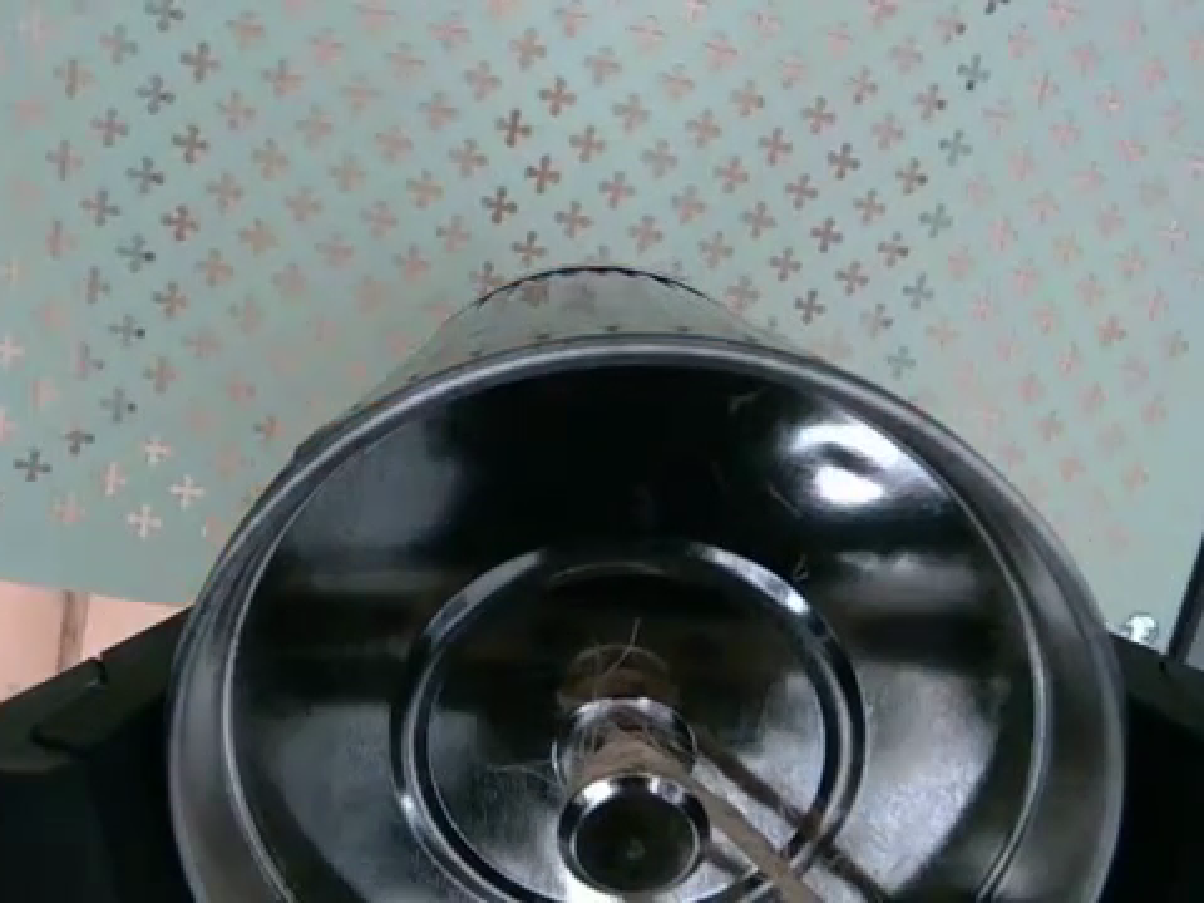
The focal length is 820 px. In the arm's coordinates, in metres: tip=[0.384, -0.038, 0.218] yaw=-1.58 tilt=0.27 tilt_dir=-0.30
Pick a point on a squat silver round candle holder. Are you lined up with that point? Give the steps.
Squat silver round candle holder: pixel (640, 716)
Going straight down, the gripper lands at: (608, 600)
Gap right in the picture: about -0.004 m
Gap up in the picture: about 0.000 m
Picture right, in the arm's axes = (cos(yaw), sin(yaw)) = (cos(-1.58), sin(-1.58)) = (-0.009, -1.000)
Picture up, in the arm's axes = (-sin(yaw), cos(yaw)) = (1.000, -0.009)
Move = gap right * picture right + gap up * picture up = -0.004 * (-0.009, -1.000) + 0.000 * (1.000, -0.009) = (0.000, 0.004) m
Goal = tip + move = (0.384, -0.038) + (0.000, 0.004) = (0.384, -0.034) m
Length of the move = sqrt(0.000^2 + 0.004^2) = 0.004 m
Lined up (within 0.02 m)? 0.004 < 0.02, so yes
